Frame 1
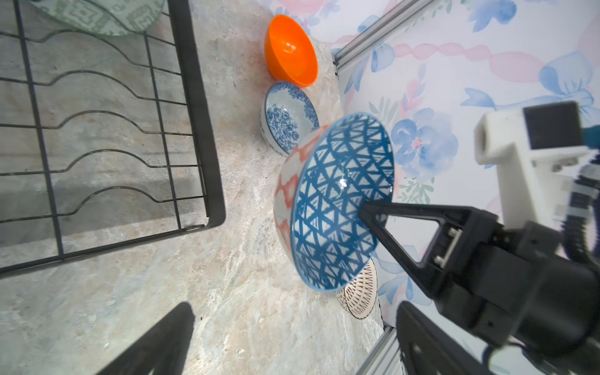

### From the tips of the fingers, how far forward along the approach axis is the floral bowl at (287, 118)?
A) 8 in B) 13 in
B

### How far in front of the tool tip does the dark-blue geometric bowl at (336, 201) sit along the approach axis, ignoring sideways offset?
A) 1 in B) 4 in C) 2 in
B

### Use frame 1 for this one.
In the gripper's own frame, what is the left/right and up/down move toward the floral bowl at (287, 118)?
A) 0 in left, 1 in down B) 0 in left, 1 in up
B

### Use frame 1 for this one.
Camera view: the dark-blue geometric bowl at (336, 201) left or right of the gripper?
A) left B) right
B

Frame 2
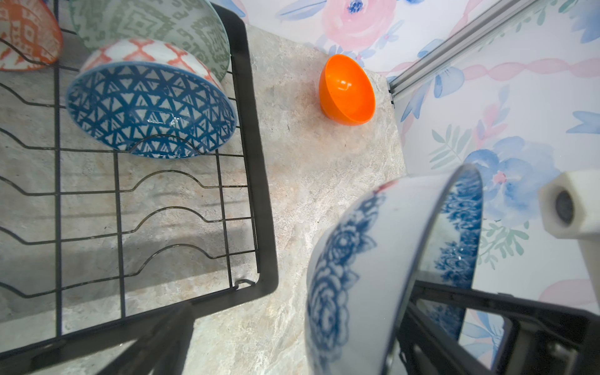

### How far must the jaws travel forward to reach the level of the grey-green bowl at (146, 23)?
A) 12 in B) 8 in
B

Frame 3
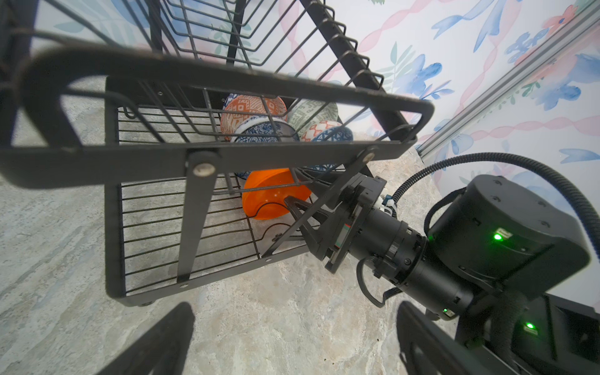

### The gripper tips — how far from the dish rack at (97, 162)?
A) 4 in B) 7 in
A

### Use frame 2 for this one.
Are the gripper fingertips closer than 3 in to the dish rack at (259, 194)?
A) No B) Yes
A

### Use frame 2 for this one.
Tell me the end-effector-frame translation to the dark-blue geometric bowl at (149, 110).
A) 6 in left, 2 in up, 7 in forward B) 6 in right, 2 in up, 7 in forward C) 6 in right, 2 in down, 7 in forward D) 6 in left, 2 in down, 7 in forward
A

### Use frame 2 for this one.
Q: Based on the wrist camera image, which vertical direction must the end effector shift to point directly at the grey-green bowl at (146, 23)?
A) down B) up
B

